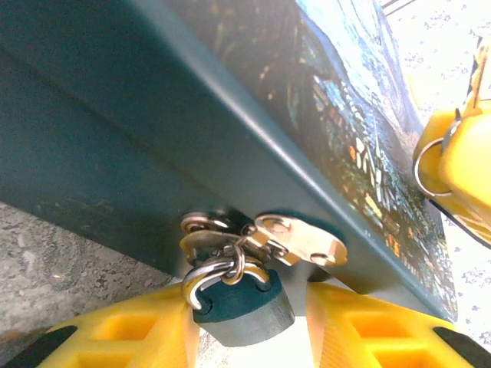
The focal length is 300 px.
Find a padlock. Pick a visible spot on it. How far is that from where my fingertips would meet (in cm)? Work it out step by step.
Where the fingertips would meet: at (253, 297), depth ≈ 9.3 cm
Padlock: at (242, 314), depth ≈ 7.1 cm
Forward = object depth - fingertip depth = 7.1 - 9.3 = -2.2 cm
Right of the fingertips ≈ -0.3 cm
Down from the fingertips ≈ -0.4 cm
Distance = sqrt(forward^2 + right^2 + down^2) = sqrt((-2.2)^2 + (-0.3)^2 + (-0.4)^2) = 2.3 cm
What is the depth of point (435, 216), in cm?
11.7
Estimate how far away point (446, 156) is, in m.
0.071
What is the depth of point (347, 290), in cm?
8.0
